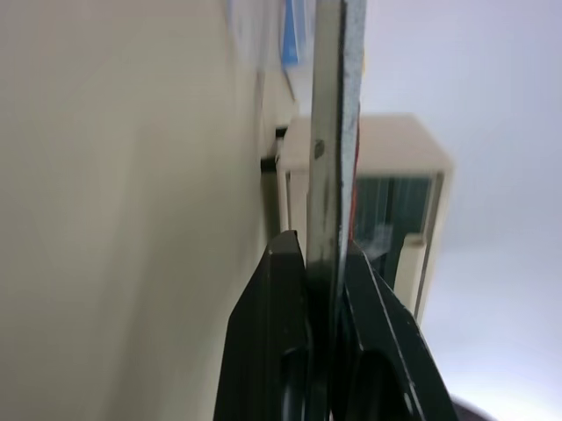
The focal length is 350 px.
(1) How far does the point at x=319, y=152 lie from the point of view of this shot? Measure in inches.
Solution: 2.4 in.
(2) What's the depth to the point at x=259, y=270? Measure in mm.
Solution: 74 mm.
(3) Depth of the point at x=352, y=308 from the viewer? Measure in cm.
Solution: 6.0 cm.
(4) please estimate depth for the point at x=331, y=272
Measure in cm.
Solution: 6.1 cm.
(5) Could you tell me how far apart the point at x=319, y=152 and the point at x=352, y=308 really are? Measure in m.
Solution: 0.028 m.
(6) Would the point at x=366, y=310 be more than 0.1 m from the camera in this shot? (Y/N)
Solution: N.
